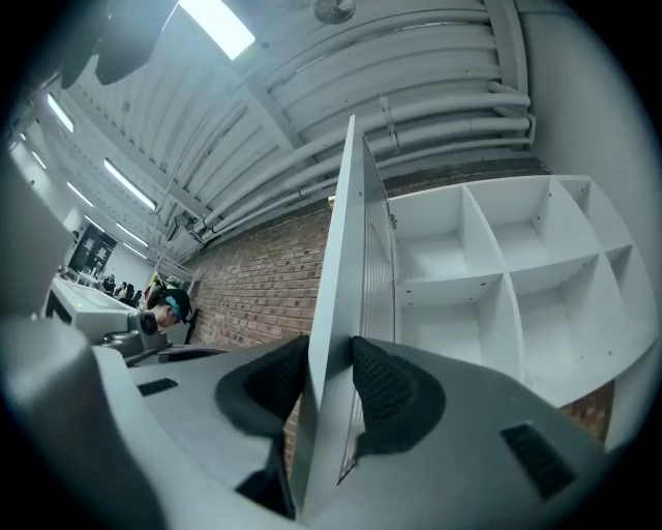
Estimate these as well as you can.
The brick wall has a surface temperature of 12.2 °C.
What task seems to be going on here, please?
Opening or closing a cabinet door

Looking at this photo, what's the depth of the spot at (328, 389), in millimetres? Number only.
84

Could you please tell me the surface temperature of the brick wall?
The surface temperature of the brick wall is 12.2 °C.

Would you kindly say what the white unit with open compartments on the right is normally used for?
Storing things

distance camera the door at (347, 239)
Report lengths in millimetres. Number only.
122

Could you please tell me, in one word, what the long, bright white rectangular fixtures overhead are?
Lights

